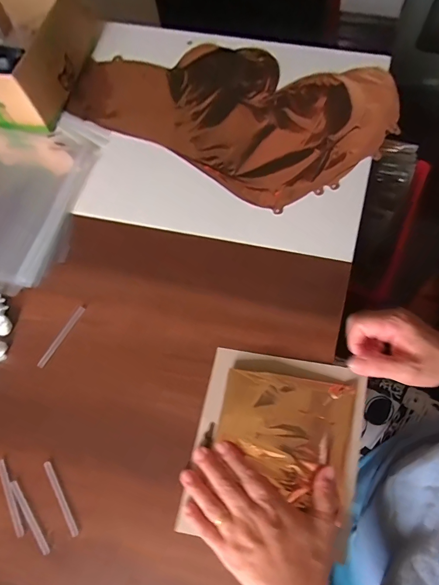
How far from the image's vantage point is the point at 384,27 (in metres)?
2.00

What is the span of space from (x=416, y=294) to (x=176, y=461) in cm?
68.7

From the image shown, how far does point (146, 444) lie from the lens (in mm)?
346

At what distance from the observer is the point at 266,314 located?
397 mm

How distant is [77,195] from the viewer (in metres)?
0.53

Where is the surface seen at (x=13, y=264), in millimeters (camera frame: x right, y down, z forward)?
(-240, -18, 476)

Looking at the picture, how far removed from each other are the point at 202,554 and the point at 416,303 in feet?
2.37

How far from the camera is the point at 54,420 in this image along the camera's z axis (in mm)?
369

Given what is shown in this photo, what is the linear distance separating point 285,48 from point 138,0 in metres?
0.76

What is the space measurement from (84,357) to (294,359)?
23.0 centimetres

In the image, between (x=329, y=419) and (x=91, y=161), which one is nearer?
(x=329, y=419)

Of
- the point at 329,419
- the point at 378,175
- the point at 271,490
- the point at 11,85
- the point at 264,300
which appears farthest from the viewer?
the point at 378,175

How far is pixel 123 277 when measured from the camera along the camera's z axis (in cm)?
44.3

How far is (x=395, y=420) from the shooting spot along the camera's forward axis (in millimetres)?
436

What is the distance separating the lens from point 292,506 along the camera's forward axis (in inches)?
10.54

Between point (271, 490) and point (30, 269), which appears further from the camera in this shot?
point (30, 269)

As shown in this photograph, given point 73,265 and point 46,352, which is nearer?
point 46,352

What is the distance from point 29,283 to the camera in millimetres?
462

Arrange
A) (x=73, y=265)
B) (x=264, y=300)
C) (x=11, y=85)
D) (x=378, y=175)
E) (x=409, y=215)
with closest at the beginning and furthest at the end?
(x=264, y=300)
(x=73, y=265)
(x=11, y=85)
(x=409, y=215)
(x=378, y=175)

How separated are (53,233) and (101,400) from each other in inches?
9.13

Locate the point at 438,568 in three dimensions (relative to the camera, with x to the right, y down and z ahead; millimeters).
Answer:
(158, 198, 189)

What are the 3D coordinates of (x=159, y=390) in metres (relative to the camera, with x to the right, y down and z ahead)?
(-0.063, 0.110, 0.368)

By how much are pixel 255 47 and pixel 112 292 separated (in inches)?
17.07
